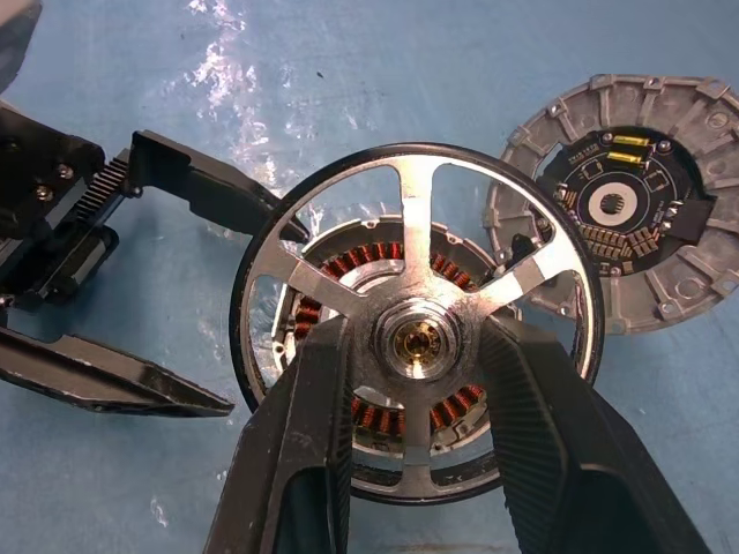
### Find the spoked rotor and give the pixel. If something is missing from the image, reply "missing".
[416, 196]

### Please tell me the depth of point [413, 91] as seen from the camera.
273 mm

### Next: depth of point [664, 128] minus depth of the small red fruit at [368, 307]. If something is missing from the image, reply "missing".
missing

